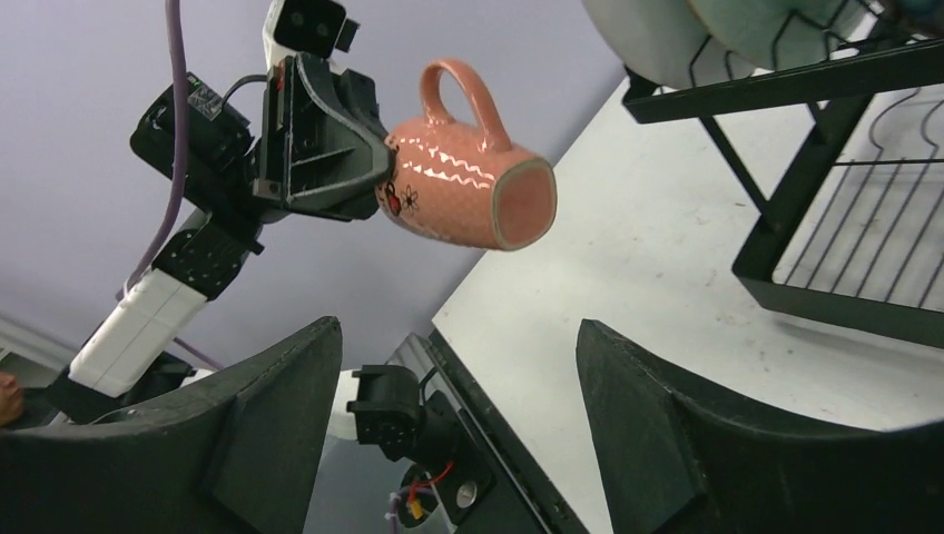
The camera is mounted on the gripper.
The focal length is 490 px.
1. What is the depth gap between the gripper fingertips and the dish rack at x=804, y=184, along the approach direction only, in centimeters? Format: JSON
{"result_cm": 23.6}
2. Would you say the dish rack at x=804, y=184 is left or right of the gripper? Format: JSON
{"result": "right"}
